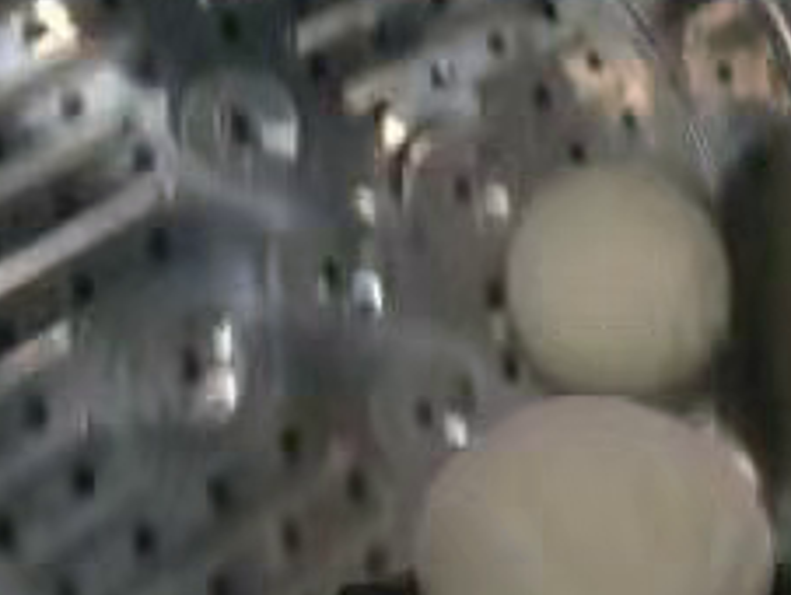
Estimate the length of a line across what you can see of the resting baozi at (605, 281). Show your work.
Actual span ≈ 7.0 cm
Edges: (505, 281), (729, 281)
Apparent span = 729 - 505 = 224 px
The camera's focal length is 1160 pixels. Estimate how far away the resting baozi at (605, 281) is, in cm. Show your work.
Depth = focal length × actual span / apparent span = 1160 × 7.0 / 224 = 36.2 cm
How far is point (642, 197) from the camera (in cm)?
36.2
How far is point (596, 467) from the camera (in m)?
0.23
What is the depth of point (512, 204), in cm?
38.1
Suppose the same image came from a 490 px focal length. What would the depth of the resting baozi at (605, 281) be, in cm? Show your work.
Depth = focal length × actual span / apparent span = 490 × 7.0 / 224 = 15.3 cm
